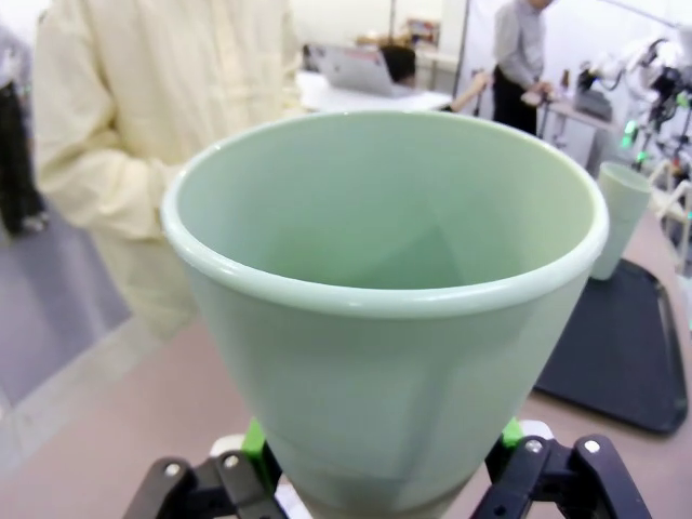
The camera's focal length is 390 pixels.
depth check: the point at (528, 376) beyond the point at (58, 111)? Answer in JSON. -> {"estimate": false}
More than 0.039m between the camera and the point at (550, 163)? Answer in JSON. -> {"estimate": true}
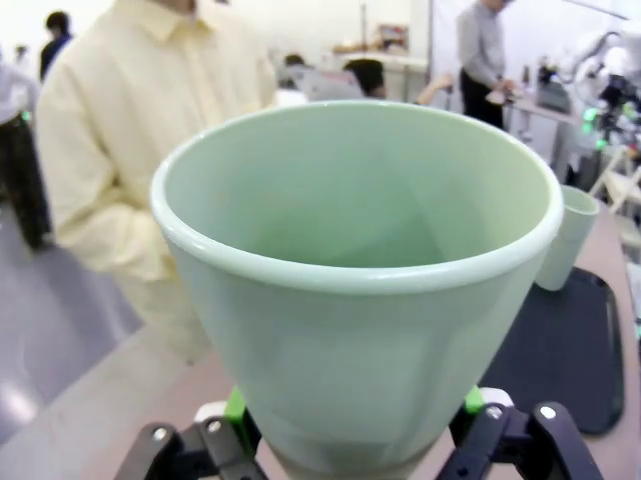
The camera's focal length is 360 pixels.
depth check: the point at (316, 279) beyond the point at (526, 36)? Answer in JSON. -> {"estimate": false}
More than 0.5m between the camera and the point at (105, 431)? Answer in JSON. -> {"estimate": true}
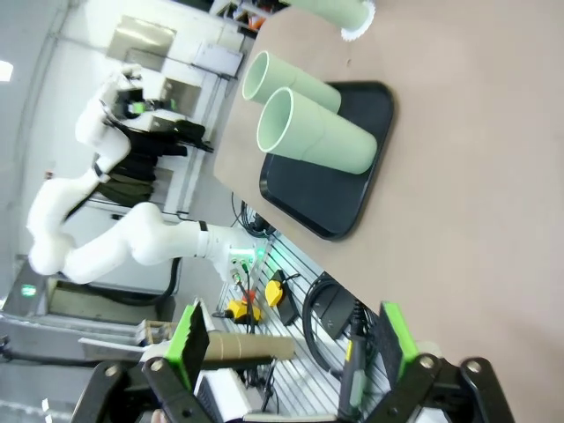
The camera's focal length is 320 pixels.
depth check: the point at (363, 301) beyond the point at (533, 272)? Answer in JSON. -> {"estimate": true}
More than 0.27m between the camera and the point at (354, 401)? Answer in JSON. -> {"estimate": true}
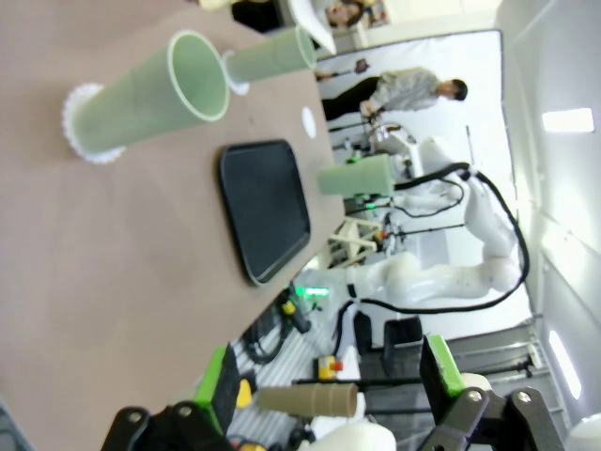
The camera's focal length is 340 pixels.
depth check: the point at (283, 340) beyond the point at (538, 252)? Answer in JSON. -> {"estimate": false}
More than 1.1m between the camera and the point at (572, 213)? Answer in JSON. -> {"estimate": true}
